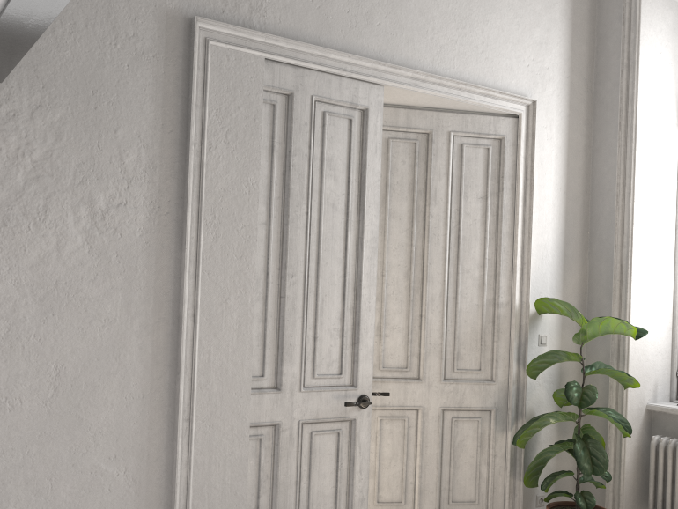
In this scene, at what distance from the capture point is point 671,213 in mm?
5396

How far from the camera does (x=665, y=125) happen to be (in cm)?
538

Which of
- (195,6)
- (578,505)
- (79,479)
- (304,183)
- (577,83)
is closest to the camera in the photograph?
(79,479)

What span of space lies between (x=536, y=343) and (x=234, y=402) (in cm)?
221

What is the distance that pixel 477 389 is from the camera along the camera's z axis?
5009 mm

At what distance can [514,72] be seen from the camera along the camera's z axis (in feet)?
16.8

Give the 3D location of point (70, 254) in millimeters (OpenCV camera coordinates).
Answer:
(-1221, -1, 3581)

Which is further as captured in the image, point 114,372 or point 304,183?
point 304,183

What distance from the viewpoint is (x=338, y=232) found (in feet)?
14.5

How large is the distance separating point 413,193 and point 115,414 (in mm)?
2344

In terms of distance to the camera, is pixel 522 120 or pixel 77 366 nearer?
pixel 77 366

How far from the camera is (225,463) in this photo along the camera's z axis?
13.0 feet

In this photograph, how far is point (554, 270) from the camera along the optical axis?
208 inches

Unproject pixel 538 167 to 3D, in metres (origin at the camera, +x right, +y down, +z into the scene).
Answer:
(1.33, -0.58, 5.22)

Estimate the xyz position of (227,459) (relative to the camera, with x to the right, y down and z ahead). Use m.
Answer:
(-0.57, 1.05, 3.96)

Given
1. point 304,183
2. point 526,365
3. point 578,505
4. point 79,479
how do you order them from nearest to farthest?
point 79,479, point 304,183, point 578,505, point 526,365

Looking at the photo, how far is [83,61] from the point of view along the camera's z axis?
364cm

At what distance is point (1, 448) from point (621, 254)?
3924 millimetres

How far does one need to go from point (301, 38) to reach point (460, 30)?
115 cm

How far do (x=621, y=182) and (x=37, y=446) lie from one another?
3934 millimetres

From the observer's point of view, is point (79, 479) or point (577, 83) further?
point (577, 83)

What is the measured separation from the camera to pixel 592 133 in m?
5.52

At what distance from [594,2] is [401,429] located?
3276 mm
